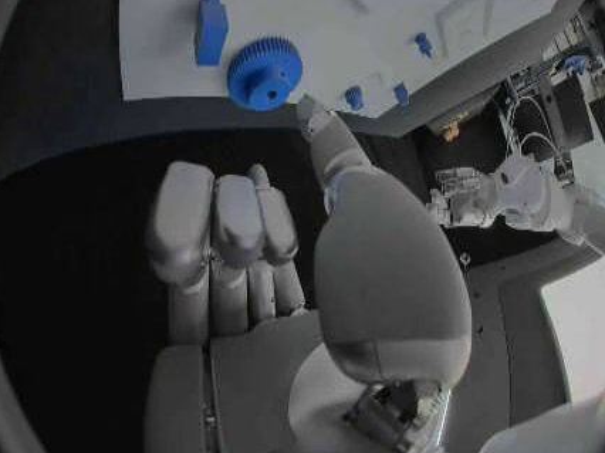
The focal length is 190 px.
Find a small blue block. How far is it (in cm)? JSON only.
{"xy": [210, 29], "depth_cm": 6.5}
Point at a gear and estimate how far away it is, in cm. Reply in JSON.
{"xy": [266, 74], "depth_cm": 12.3}
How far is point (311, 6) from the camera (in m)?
0.101
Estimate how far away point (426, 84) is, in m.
0.295
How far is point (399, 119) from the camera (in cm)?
46.6
